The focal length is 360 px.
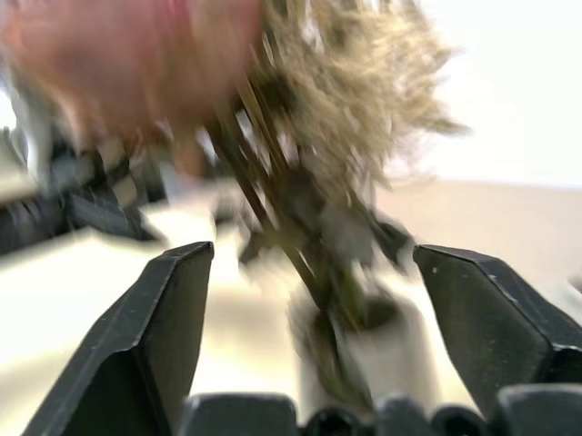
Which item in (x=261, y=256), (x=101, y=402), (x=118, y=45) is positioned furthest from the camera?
(x=261, y=256)

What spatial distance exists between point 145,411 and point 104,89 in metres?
0.09

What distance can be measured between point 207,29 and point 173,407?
0.269 feet

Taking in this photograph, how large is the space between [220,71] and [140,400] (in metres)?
0.08

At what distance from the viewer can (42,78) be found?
113 millimetres

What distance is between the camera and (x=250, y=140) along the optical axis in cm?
11.1

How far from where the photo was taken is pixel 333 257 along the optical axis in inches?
5.11

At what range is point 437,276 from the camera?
93 mm

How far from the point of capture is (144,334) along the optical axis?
0.06m

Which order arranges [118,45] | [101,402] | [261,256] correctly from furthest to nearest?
[261,256], [118,45], [101,402]

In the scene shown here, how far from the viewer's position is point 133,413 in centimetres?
5.9

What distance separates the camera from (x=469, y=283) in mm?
78

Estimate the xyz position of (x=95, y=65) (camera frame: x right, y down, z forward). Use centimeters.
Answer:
(-6.0, -4.8, 11.2)

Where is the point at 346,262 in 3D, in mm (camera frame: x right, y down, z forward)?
(22, 16, 131)

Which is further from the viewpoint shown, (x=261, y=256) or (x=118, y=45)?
(x=261, y=256)

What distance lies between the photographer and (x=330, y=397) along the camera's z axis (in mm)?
153

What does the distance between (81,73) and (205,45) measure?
0.05 m

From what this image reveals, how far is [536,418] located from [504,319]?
0.02 metres

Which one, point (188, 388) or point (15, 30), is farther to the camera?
point (15, 30)

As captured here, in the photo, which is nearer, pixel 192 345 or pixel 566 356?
pixel 566 356

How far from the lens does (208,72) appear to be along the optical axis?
3.55 inches

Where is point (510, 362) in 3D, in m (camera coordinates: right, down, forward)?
(0.042, 0.027, 0.066)

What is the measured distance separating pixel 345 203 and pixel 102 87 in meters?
0.09
